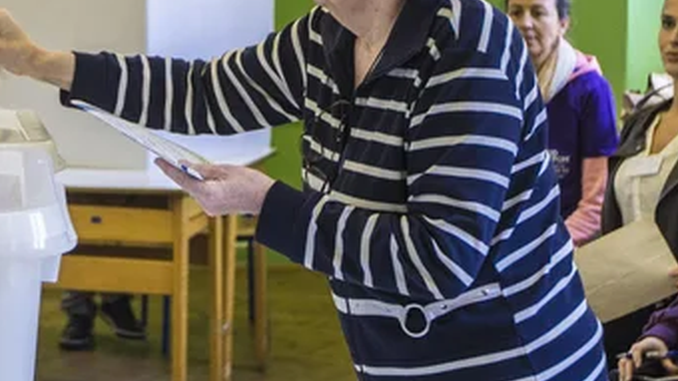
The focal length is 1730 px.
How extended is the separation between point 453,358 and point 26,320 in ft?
1.88

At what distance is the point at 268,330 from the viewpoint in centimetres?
565

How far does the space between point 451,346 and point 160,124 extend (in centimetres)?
51

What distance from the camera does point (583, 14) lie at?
5.16m

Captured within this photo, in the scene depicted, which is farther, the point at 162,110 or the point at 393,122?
the point at 162,110

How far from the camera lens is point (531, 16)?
4088mm

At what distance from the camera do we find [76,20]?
4.58 m

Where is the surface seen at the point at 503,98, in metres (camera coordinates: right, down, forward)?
(0.15, -0.08, 1.60)

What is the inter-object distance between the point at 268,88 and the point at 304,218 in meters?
0.40

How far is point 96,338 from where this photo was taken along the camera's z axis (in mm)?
5735

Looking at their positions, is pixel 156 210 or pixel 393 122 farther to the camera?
pixel 156 210

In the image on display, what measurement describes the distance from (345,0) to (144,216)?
277cm

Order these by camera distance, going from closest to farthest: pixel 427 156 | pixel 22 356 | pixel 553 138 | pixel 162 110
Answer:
pixel 22 356
pixel 427 156
pixel 162 110
pixel 553 138

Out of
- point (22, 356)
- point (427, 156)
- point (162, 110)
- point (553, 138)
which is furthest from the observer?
point (553, 138)

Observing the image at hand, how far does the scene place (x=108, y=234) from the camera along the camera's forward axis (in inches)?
173

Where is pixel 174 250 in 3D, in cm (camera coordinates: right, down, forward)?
(-42, 15, 442)

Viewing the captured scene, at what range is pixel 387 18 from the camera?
1674mm

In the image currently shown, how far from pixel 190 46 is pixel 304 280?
2.13 metres

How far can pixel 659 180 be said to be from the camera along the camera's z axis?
3.56 m

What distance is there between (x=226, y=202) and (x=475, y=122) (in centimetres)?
24

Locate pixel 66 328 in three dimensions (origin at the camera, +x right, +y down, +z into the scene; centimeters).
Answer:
(-89, 45, 563)

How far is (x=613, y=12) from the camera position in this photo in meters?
5.02

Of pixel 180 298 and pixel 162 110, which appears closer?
pixel 162 110
